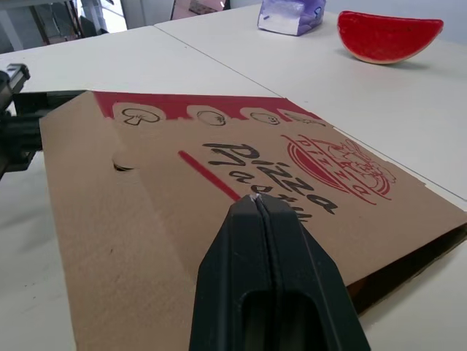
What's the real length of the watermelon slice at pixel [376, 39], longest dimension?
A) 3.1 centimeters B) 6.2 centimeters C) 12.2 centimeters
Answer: C
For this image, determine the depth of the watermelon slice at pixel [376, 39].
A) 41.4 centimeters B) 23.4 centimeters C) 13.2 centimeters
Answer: A
